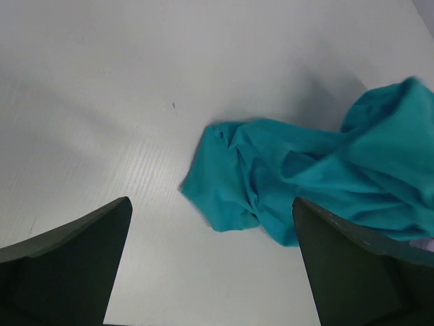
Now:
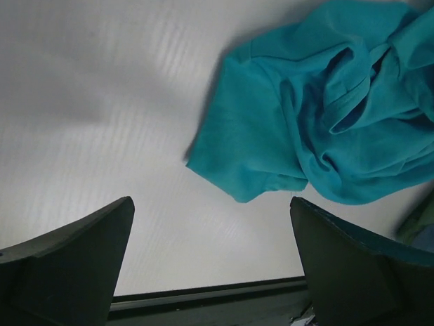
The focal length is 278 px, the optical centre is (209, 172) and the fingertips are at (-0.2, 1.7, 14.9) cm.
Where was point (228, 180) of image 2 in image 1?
[209, 203]
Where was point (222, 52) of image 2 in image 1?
[206, 126]
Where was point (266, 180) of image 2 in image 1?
[232, 213]
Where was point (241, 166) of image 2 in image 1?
[217, 193]
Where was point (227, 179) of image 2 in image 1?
[208, 202]
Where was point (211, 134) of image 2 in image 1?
[197, 171]
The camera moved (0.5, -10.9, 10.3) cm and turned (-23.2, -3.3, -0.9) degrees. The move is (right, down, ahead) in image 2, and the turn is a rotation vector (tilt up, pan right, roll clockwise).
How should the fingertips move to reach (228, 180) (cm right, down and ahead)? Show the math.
Match in image 1: (209, 203)
Lens distortion: small
Without the rotation = (209, 203) rotated by (23.2, 3.3, 0.9) degrees = (226, 88)
Parallax in y = 88 - 180 = -92 px
Pixels from centre = 88 - 172 = -84 px
Depth = (focal length · move down - pixels from centre · move ahead) / parallax = (278 · (-10.9) - (-84) · 10.3) / (-92) = (-3030.2 - (-865.2)) / (-92) = -2165 / (-92) = 23.5 cm
Right of the camera = (x - centre x) · depth / focal length = (228 - 209) · 23.5 / 278 = 1.6 cm
Down from the camera = (y - centre y) · depth / focal length = (180 - 172) · 23.5 / 278 = 0.7 cm
From the fingertips = (right, down, depth) - fingertips = (1.6, 0.7, 23.5) - (-0.2, 1.7, 14.9) = (1.8, -1.0, 8.6) cm
Would closing now pinch that exact spot? no
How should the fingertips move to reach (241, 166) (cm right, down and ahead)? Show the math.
Match in image 1: (217, 193)
Lens distortion: small
Without the rotation = (217, 193) rotated by (23.2, 3.3, 0.9) degrees = (235, 77)
Parallax in y = 77 - 166 = -89 px
Pixels from centre = 77 - 172 = -95 px
Depth = (focal length · move down - pixels from centre · move ahead) / parallax = (278 · (-10.9) - (-95) · 10.3) / (-89) = (-3030.2 - (-978.5)) / (-89) = -2051.7 / (-89) = 23.1 cm
Right of the camera = (x - centre x) · depth / focal length = (241 - 209) · 23.1 / 278 = 2.7 cm
Down from the camera = (y - centre y) · depth / focal length = (166 - 172) · 23.1 / 278 = -0.5 cm
From the fingertips = (right, down, depth) - fingertips = (2.7, -0.5, 23.1) - (-0.2, 1.7, 14.9) = (2.9, -2.2, 8.2) cm
Would closing now pinch that exact spot? no
